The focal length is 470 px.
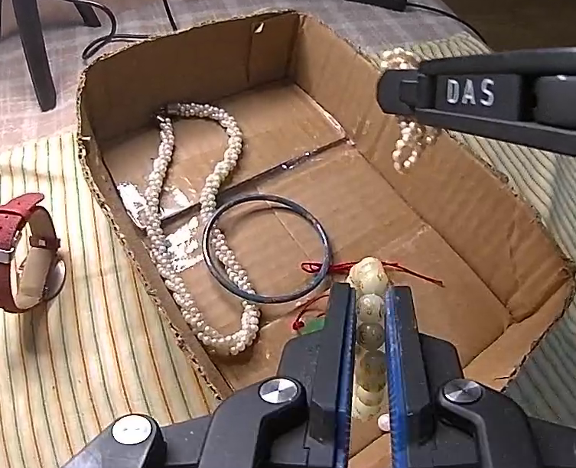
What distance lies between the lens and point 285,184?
0.952 feet

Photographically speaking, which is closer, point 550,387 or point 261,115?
point 550,387

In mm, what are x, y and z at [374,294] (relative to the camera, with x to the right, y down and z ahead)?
(22, 16, 119)

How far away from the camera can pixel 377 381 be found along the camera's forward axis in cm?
11.6

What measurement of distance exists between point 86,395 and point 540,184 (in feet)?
1.08

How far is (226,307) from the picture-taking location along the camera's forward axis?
0.794 ft

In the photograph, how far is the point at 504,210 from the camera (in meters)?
0.23

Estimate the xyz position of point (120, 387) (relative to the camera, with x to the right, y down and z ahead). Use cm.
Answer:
(-8.5, 7.7, 21.7)

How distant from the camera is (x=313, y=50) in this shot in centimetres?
31.2

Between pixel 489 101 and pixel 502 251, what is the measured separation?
0.18m

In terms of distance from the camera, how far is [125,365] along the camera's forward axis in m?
0.22

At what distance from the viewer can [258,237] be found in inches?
10.56

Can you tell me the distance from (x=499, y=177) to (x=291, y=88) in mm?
172

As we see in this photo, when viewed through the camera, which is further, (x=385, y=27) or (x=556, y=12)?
(x=556, y=12)

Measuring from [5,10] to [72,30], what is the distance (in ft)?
0.34

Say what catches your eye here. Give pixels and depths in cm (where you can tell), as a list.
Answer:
- dark bangle [263,248]
- open cardboard box [525,232]: 22.7 cm
- long pearl necklace [181,248]
- red watch [21,251]
- pearl strand [408,148]

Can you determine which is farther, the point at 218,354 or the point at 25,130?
the point at 25,130

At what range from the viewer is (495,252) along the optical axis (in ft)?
0.82
